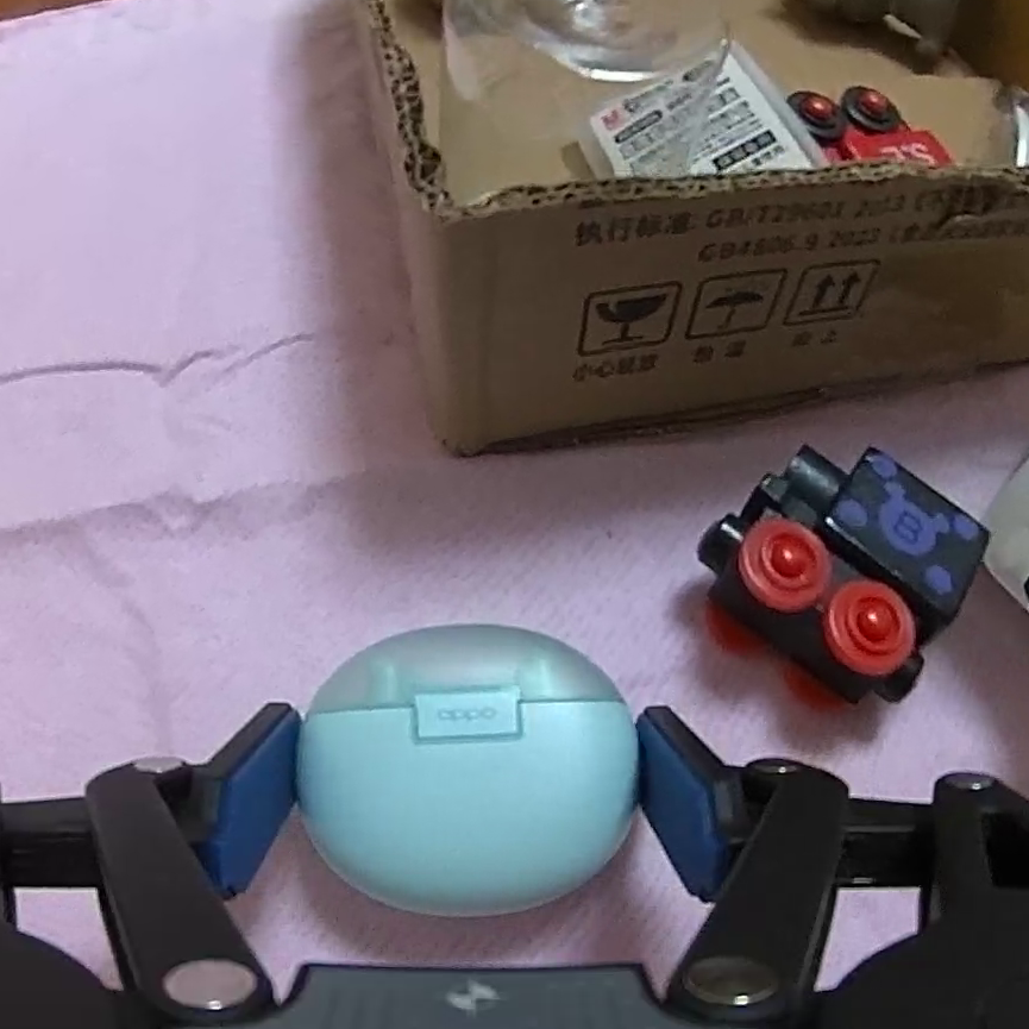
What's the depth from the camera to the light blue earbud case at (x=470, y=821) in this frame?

0.131m.

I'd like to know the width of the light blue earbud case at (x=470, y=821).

0.056m.

